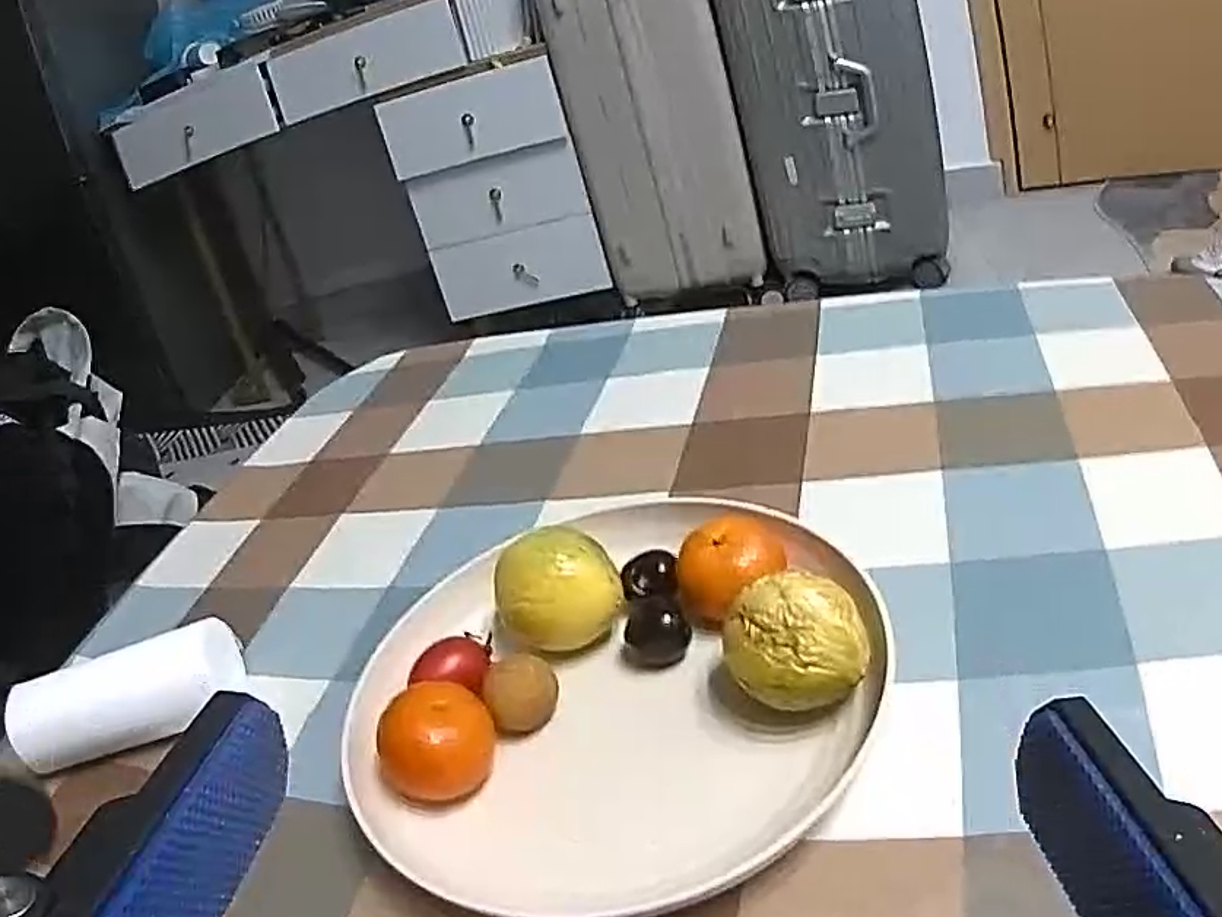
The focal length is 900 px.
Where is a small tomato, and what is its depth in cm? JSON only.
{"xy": [451, 665], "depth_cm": 32.5}
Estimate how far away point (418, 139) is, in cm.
157.7
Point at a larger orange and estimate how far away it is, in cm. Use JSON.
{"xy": [437, 741], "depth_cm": 28.5}
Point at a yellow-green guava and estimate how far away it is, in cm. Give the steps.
Position in the image: (556, 587)
Edges: (495, 590), (621, 590)
Apparent size = 621 - 495 = 126 px
Real size: about 4.8 cm
Depth = focal length * real size / apparent size = 900 * 4.8 / 126 = 34.3 cm
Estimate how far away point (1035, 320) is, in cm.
50.1
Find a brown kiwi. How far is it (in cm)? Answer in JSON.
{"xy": [520, 694], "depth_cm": 30.9}
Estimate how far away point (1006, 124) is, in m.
1.91
